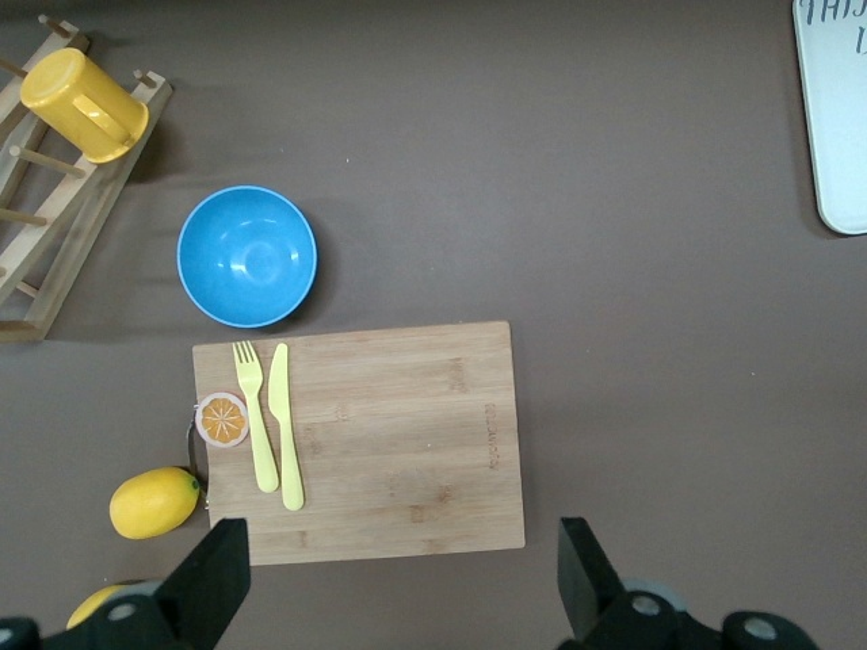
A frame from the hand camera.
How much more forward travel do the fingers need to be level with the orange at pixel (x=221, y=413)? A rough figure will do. Approximately 0.37 meters.
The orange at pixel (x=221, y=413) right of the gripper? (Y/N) N.
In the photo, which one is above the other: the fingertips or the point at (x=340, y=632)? The fingertips.
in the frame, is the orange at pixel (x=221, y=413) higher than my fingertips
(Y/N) Y.
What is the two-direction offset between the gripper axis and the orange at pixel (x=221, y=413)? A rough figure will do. Left 0.21 meters, then down 0.06 meters.
